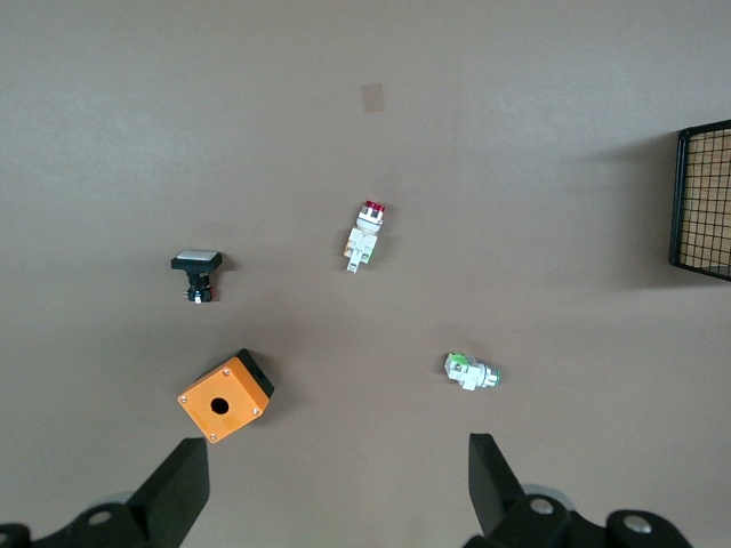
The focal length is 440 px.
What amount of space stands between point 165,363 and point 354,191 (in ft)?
1.092

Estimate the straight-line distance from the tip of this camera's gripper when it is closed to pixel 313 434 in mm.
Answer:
455

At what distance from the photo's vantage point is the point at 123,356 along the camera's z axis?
57.5cm

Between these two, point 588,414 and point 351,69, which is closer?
point 351,69

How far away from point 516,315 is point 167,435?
0.489m

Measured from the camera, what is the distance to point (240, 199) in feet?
1.728

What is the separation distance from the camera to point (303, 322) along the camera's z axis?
55.7cm

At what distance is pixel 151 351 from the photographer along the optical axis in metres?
0.572

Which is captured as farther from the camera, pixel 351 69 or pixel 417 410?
pixel 417 410

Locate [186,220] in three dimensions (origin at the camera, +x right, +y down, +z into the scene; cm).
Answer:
(-22.1, -7.0, 53.4)

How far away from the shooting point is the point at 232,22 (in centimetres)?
48.5

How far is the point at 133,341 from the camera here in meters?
0.570

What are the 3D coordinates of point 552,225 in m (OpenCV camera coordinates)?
(0.217, -0.063, 0.522)

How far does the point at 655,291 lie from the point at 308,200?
43.3 cm

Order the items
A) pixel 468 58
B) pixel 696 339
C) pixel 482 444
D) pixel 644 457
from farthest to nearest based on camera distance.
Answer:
pixel 644 457 → pixel 696 339 → pixel 468 58 → pixel 482 444

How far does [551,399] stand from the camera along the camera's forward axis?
569 mm

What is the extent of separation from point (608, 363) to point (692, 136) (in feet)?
0.921

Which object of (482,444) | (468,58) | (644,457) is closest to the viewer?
(482,444)

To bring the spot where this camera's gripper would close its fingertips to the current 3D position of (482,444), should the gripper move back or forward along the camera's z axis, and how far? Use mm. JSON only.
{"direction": "back", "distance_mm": 25}

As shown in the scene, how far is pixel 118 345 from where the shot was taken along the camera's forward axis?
1.874 feet

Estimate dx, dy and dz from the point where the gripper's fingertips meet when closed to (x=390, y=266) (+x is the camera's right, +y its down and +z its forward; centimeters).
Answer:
(3.6, -7.7, 37.5)

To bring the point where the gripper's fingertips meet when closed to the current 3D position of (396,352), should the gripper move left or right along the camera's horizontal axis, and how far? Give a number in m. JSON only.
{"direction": "right", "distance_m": 0.046}

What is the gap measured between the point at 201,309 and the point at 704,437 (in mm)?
671

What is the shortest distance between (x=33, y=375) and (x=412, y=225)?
53.7 cm

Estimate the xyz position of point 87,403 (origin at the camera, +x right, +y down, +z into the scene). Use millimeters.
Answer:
(-379, 168, 590)

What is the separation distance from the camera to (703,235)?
1.645 feet

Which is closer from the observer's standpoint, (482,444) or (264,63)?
(482,444)
